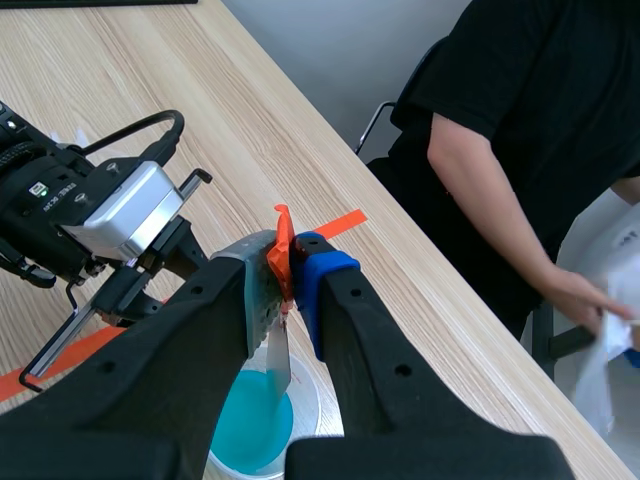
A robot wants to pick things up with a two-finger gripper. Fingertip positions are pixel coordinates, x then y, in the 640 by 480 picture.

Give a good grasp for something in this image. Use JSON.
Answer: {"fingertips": [[55, 323], [94, 362]]}

